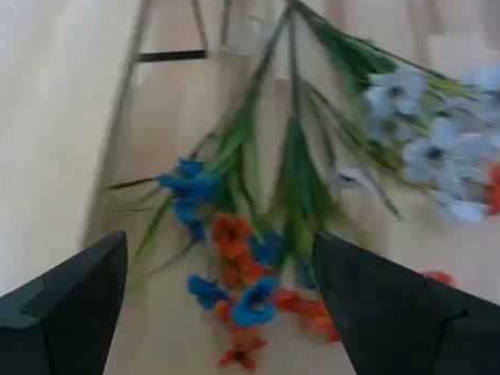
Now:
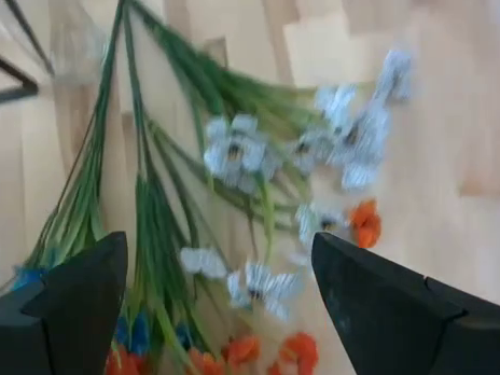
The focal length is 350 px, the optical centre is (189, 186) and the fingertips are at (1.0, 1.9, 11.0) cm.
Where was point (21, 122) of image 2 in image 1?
[188, 75]
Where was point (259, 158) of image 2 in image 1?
[415, 103]
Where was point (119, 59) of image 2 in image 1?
[280, 43]
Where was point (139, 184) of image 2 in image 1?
[290, 123]
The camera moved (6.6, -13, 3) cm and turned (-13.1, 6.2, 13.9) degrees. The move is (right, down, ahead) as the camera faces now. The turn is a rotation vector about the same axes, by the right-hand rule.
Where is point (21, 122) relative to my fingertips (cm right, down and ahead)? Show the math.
In image 1: (188, 75)
Lens distortion: small
Corrected for the turn = (188, 75) rotated by (13.1, -6.2, -13.9) degrees = (108, -14)
Shift in y = -14 - 122 = -136 px
Pixels from centre = -14 - 186 = -200 px
Depth = (focal length * move down - pixels from centre * move ahead) / shift = (350 * (-13) - (-200) * 3) / (-136) = (-4550 - (-600)) / (-136) = -3950 / (-136) = 29.0 cm
Right of the camera: about -14.1 cm
Down from the camera: about -5.4 cm
Offset = (right, down, depth) - fingertips = (-14.1, -5.4, 29.0) - (1.0, 1.9, 11.0) = (-15.1, -7.3, 18.0) cm
Is that point where the fingertips would close? no
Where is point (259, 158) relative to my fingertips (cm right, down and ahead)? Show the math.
In image 1: (415, 103)
Lens distortion: small
Corrected for the turn = (415, 103) rotated by (13.1, -6.2, -13.9) degrees = (348, -31)
Shift in y = -31 - 158 = -189 px
Pixels from centre = -31 - 186 = -217 px
Depth = (focal length * move down - pixels from centre * move ahead) / shift = (350 * (-13) - (-217) * 3) / (-189) = (-4550 - (-651)) / (-189) = -3899 / (-189) = 20.6 cm
Right of the camera = (x - centre x) * depth / focal length = (259 - 189) * 20.6 / 350 = 4.1 cm
Down from the camera = (y - centre y) * depth / focal length = (158 - 186) * 20.6 / 350 = -1.6 cm
Offset = (right, down, depth) - fingertips = (4.1, -1.6, 20.6) - (1.0, 1.9, 11.0) = (3.1, -3.5, 9.6) cm
Is that point where the fingertips would close? no
